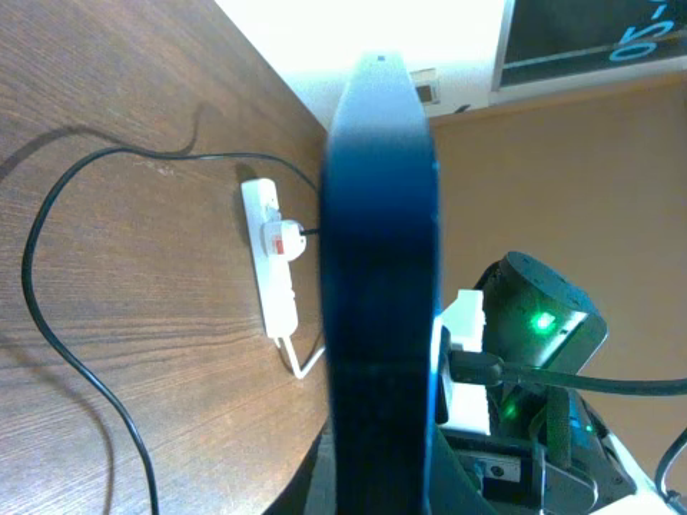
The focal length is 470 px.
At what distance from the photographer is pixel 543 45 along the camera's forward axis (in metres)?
0.81

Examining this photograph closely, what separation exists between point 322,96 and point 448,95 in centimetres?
25.0

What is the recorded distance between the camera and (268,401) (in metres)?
0.59

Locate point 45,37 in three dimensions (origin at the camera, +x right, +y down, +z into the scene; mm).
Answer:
(-203, -150, 335)

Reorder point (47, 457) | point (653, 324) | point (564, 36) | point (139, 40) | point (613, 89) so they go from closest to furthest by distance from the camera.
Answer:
1. point (47, 457)
2. point (139, 40)
3. point (564, 36)
4. point (653, 324)
5. point (613, 89)

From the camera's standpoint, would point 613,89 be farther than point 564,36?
Yes

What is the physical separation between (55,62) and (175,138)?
137 mm

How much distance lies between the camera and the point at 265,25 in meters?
0.65

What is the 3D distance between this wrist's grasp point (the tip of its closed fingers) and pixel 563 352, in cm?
20.0

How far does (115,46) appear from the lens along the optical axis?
40.3cm

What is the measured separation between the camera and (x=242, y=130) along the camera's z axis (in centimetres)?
62.3

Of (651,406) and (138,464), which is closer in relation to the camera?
(138,464)

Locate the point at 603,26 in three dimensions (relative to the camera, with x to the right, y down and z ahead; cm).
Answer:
(45.4, -40.4, 76.9)

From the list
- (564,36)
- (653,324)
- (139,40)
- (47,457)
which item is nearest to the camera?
(47,457)

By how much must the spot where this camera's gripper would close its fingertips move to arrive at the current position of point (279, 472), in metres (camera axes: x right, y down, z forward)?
(-0.087, 0.241, 0.504)

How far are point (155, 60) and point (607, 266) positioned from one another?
2.788ft

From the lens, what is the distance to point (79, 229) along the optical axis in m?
0.34

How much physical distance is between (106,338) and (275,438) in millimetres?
315

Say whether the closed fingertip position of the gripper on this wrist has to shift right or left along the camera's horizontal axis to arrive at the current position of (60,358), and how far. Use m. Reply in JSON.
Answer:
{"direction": "left", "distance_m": 0.188}

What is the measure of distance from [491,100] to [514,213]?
0.805 feet

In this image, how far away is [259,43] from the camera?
693 millimetres

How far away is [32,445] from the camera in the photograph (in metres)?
0.29

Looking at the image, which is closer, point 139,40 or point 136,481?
point 136,481

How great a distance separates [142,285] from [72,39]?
0.19 meters

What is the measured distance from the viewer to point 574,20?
2.448ft

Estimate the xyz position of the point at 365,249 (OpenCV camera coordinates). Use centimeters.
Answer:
(0.3, -0.1, 5.0)

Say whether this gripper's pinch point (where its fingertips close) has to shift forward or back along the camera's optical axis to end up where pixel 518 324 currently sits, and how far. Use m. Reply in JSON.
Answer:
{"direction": "forward", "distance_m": 0.155}
